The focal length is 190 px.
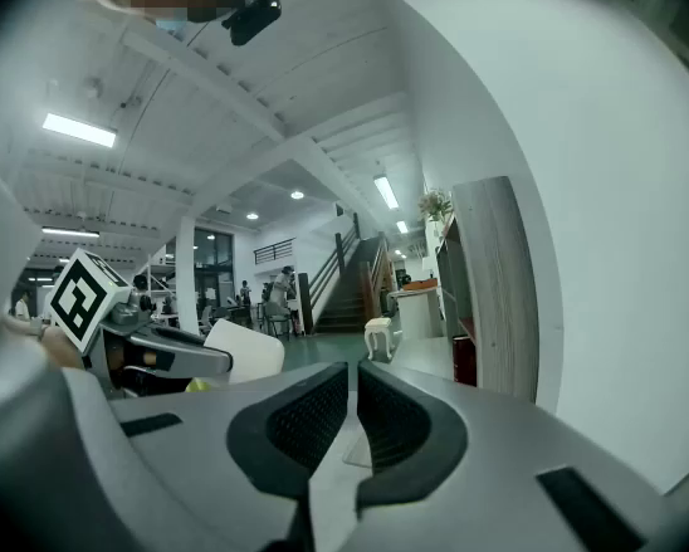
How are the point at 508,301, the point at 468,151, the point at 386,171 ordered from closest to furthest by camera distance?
the point at 508,301 < the point at 468,151 < the point at 386,171

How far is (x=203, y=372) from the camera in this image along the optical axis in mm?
155

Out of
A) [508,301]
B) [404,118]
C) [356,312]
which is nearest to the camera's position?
[508,301]

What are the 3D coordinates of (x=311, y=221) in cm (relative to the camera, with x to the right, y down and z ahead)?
(-73.3, -117.5, 401.8)

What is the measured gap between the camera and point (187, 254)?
2.70 m

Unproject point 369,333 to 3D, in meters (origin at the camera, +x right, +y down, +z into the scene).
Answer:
(0.282, 0.676, 2.150)

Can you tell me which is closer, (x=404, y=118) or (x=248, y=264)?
(x=404, y=118)

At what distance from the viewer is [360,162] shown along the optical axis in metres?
2.50

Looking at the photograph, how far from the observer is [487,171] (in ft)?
1.22

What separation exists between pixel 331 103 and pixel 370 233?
2.92m

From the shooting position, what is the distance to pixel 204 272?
3.44 meters

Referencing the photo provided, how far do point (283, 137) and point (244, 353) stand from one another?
2.17 metres

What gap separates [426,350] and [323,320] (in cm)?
309.5

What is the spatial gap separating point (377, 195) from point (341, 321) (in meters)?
2.63

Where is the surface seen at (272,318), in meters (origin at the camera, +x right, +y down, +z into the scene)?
(-1.504, 0.890, 3.795)

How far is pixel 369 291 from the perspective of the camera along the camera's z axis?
11.007 feet

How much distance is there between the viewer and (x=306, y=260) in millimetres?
3915

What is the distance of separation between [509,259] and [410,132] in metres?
2.41

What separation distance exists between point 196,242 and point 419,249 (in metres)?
4.89

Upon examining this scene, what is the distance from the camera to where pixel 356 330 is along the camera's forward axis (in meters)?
3.59

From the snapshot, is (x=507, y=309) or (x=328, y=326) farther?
(x=328, y=326)

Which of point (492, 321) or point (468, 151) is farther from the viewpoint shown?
point (468, 151)

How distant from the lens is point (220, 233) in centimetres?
366.6
